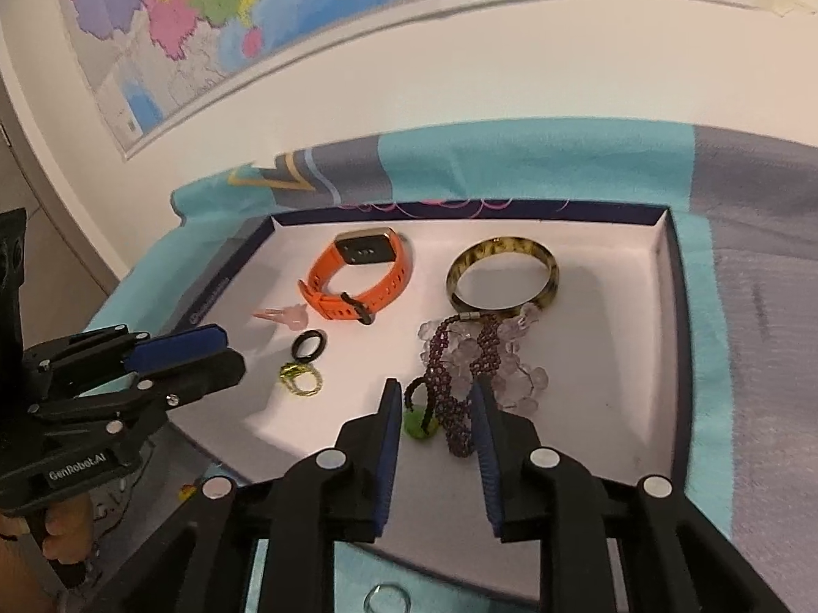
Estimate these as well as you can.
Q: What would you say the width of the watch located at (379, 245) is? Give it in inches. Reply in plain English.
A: 2.6 inches wide.
